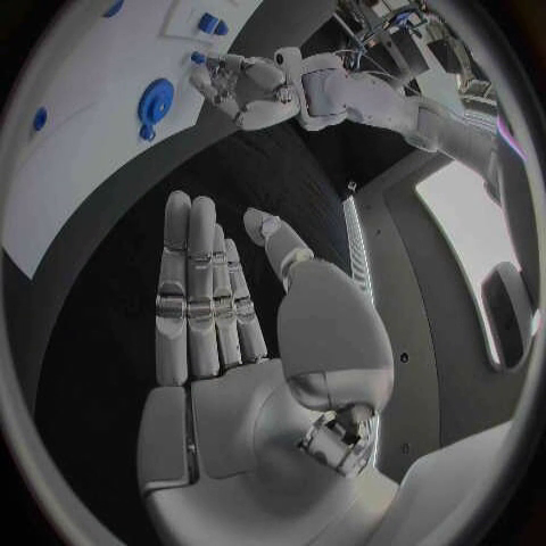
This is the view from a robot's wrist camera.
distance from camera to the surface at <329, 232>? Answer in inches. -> Approximately 70.7 in.
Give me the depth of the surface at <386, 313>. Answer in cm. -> Maybe 130.0 cm.
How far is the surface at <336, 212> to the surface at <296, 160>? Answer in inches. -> I get 37.2 in.
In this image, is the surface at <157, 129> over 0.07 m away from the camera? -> Yep.
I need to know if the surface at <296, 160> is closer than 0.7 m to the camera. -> Nope.
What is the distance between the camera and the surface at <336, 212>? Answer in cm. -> Depth: 225.4 cm.
